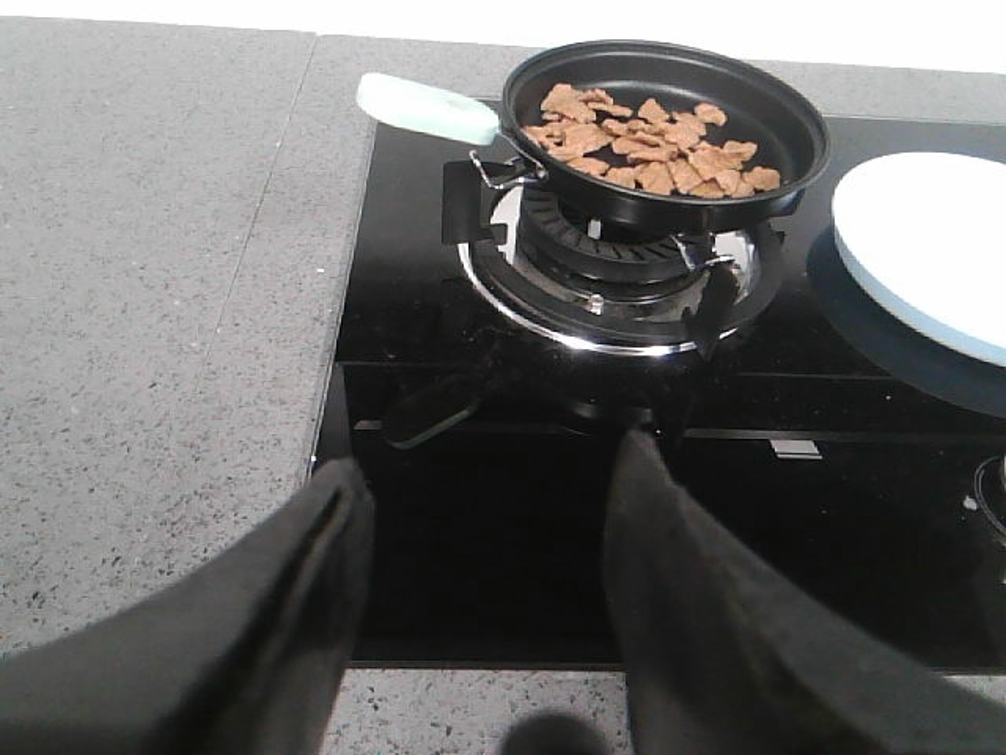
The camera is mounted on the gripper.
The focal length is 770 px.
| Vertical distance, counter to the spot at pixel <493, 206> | 0.032 m |
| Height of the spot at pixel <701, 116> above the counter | 0.068 m |
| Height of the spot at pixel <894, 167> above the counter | 0.025 m |
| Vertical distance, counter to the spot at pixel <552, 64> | 0.085 m |
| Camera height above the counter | 0.279 m |
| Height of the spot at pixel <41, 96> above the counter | 0.000 m |
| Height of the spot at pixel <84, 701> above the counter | 0.218 m |
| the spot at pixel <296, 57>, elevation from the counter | 0.000 m |
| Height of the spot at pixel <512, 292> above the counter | 0.016 m |
